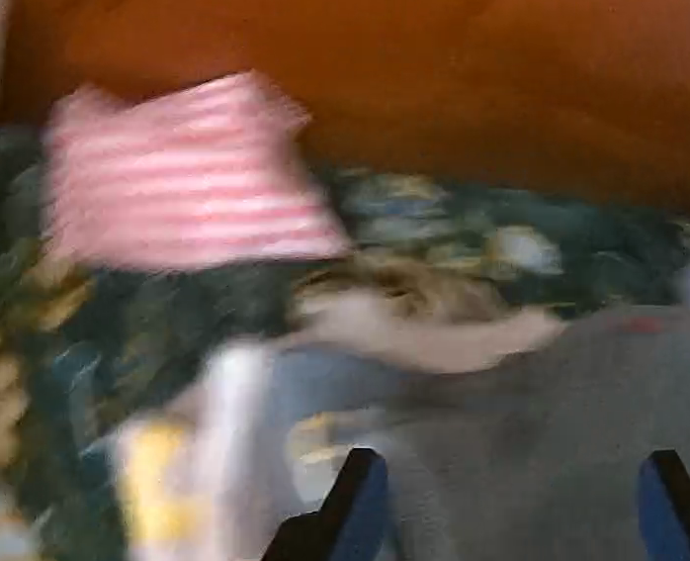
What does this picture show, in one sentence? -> A blurry view of a pink-and-white striped cloth and some grey and other pale fabric lying on a dark green patterned cloth, with an orange-brown surface behind and two gripper fingertips at the bottom.
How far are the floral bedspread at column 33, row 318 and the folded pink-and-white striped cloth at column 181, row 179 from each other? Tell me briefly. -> 135 millimetres
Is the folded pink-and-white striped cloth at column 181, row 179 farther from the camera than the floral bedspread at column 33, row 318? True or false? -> true
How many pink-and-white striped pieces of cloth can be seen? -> One
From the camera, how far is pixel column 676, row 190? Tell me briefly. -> Somewhere near 808 millimetres.
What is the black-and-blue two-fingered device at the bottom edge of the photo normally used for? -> Gripping and picking up objects
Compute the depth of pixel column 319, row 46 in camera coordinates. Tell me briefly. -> Close to 424 millimetres.
